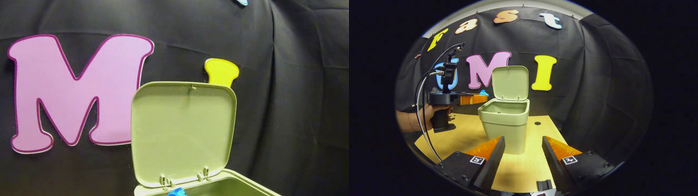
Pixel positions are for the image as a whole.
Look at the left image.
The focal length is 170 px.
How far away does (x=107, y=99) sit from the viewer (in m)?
0.36

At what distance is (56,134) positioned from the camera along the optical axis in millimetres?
303

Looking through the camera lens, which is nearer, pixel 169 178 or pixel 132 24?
pixel 169 178

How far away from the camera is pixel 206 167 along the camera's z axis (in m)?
0.27

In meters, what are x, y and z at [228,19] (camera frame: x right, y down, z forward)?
(0.182, -0.334, 0.531)

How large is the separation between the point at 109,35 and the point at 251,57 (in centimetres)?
51.2

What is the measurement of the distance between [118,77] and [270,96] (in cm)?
66.4

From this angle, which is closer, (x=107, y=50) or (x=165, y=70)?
(x=107, y=50)

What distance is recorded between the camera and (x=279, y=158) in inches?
25.78

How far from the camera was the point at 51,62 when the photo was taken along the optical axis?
0.28 metres

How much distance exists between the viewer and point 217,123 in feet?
0.93

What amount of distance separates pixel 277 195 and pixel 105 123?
1.220 ft

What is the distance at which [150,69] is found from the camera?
40.1cm

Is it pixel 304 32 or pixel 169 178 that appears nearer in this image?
pixel 169 178

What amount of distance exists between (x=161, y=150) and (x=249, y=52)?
553 millimetres

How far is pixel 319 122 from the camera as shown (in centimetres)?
56.2

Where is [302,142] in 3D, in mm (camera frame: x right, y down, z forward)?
(601, 199, 603)
